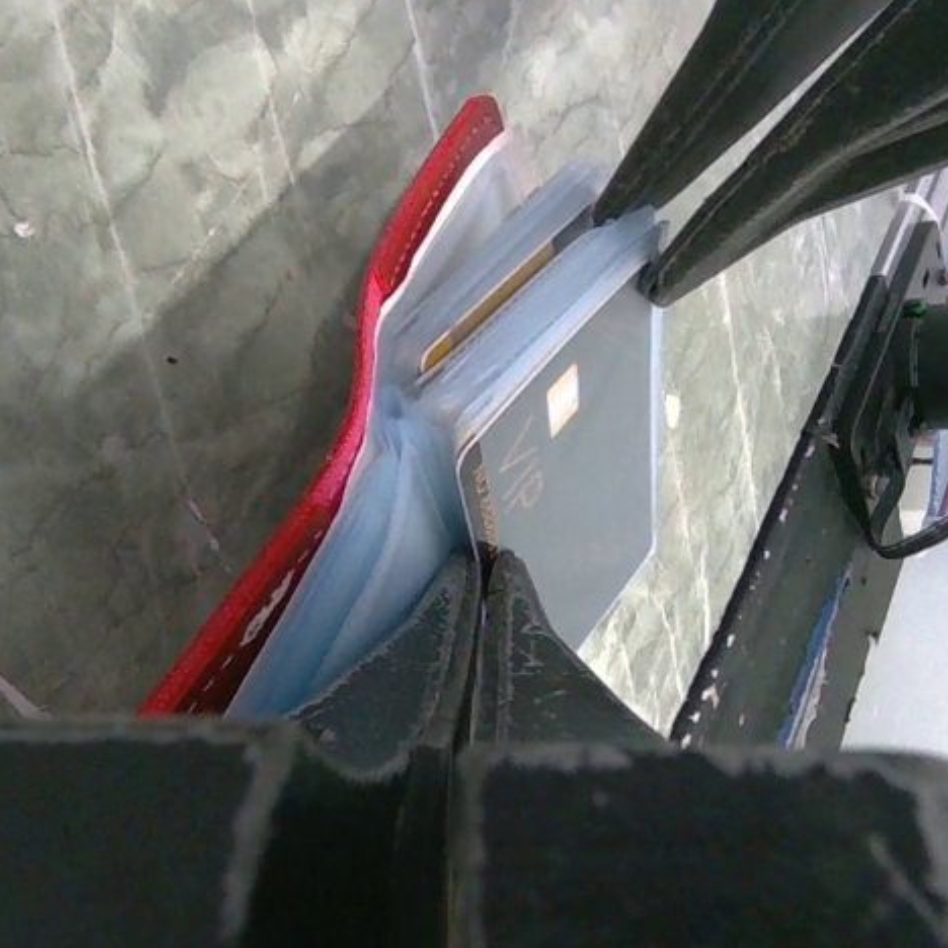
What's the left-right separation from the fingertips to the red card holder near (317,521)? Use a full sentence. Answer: Taken left-right from the claw, the red card holder near (317,521) is located 2.4 centimetres to the left.
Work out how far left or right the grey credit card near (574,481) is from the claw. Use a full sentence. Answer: The off-center distance of the grey credit card near (574,481) from the gripper centerline is 1.4 centimetres to the right.
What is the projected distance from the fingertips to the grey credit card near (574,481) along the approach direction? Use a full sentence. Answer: Counting only the direction the gripper points, the grey credit card near (574,481) is ahead of the jaw tips by 2.0 centimetres.
